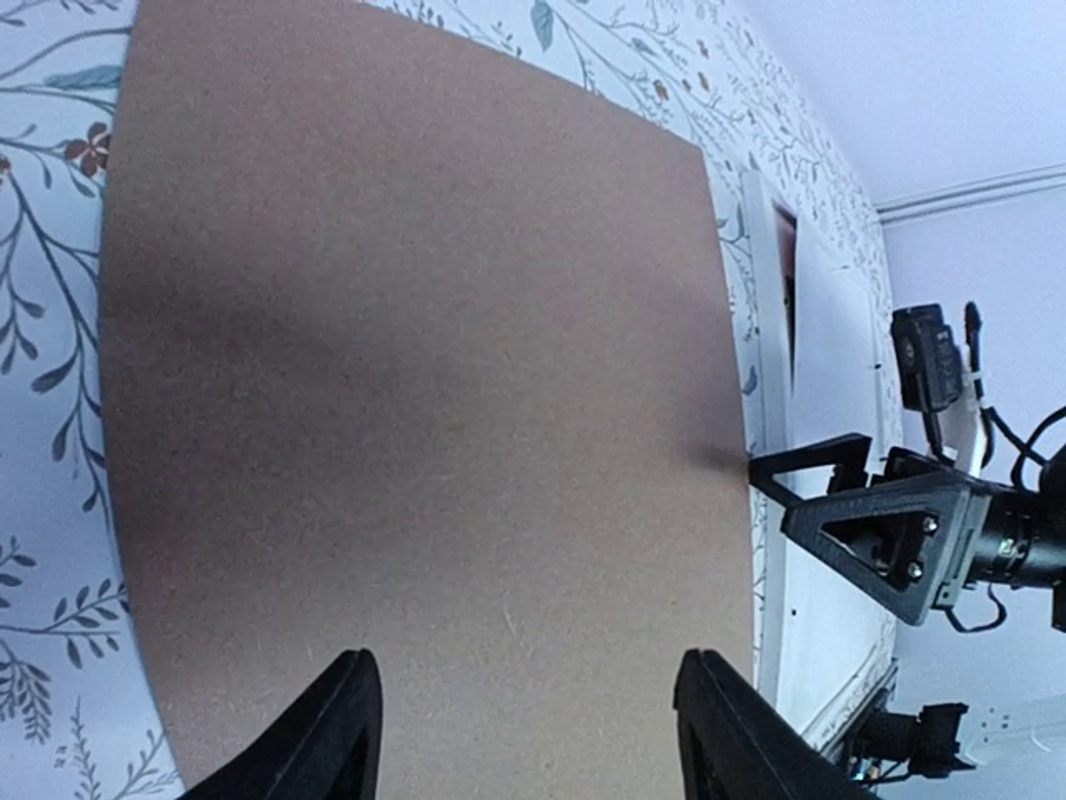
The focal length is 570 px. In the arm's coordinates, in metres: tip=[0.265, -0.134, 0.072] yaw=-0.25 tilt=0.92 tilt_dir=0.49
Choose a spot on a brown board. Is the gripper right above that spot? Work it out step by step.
Brown board: at (423, 395)
Going straight down, the gripper lands at: (348, 602)
Error right in the picture ~ 0.025 m
Error up in the picture ~ 0.059 m
Picture right, in the arm's axes = (cos(yaw), sin(yaw)) = (cos(-0.25), sin(-0.25)) = (0.969, -0.247)
Picture up, in the arm's axes = (-sin(yaw), cos(yaw)) = (0.247, 0.969)
Move = error right * picture right + error up * picture up = 0.025 * (0.969, -0.247) + 0.059 * (0.247, 0.969) = (0.039, 0.051) m
Goal = tip + move = (0.265, -0.134) + (0.039, 0.051) = (0.304, -0.083) m
Distance to move = sqrt(0.039**2 + 0.051**2) = 0.064 m
Lined up (within 0.02 m)? 0.064 >= 0.02, so no
